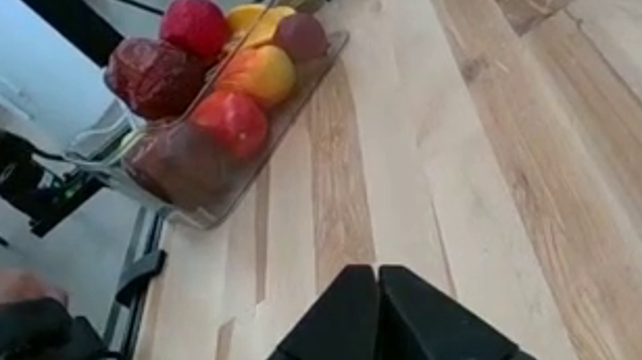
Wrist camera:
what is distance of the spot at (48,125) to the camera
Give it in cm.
432.0 cm.

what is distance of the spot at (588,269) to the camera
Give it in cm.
29.6 cm.

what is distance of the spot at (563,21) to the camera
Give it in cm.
42.2 cm.

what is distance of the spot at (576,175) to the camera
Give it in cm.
33.4 cm.

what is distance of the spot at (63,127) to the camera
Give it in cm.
435.7 cm.

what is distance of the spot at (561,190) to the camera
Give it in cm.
33.6 cm.

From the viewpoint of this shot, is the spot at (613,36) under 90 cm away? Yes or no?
Yes.

